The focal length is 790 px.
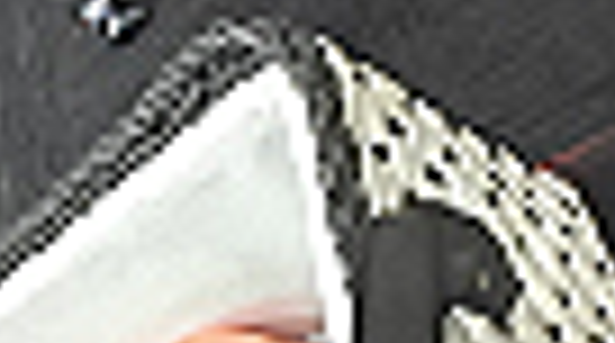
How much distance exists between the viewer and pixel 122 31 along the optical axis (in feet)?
4.119

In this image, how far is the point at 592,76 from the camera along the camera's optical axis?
805 mm

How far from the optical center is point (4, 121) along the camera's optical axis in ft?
4.945

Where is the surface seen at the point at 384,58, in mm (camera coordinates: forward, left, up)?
(968, -92, 136)

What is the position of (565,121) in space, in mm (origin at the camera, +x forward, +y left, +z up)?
(814, -259, 50)

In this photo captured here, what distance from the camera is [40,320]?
321 mm

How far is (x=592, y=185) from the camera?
2.569 ft

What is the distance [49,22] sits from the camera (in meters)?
1.458

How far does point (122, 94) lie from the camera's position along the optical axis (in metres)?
1.278

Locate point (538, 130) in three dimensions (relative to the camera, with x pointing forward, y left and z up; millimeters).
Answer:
(830, -237, 41)

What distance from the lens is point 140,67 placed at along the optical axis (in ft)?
4.152

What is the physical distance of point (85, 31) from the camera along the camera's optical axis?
54.29 inches
